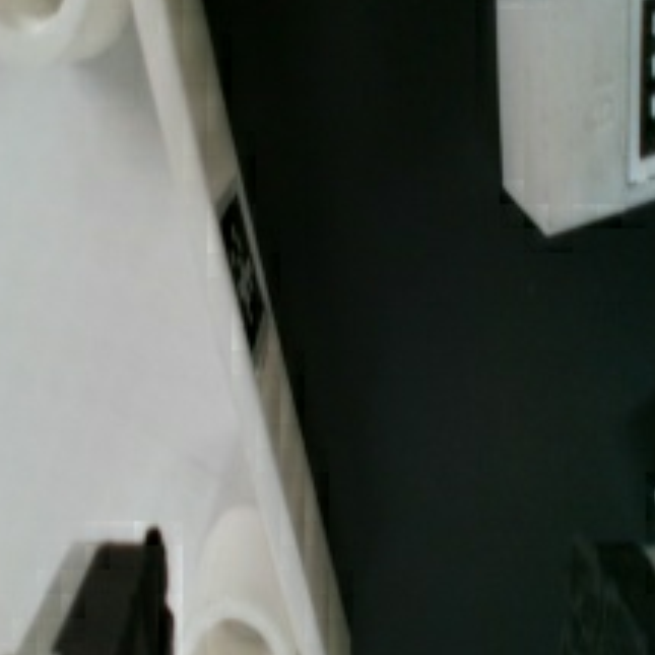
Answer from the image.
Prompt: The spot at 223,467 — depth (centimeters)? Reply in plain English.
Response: The spot at 223,467 sits 15 cm from the camera.

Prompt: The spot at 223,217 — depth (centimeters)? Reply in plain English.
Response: The spot at 223,217 sits 11 cm from the camera.

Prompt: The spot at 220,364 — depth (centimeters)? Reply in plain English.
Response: The spot at 220,364 sits 15 cm from the camera.

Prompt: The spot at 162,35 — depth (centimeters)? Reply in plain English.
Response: The spot at 162,35 sits 9 cm from the camera.

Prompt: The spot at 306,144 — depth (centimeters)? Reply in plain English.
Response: The spot at 306,144 sits 13 cm from the camera.

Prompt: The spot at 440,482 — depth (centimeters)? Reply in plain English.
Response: The spot at 440,482 sits 15 cm from the camera.

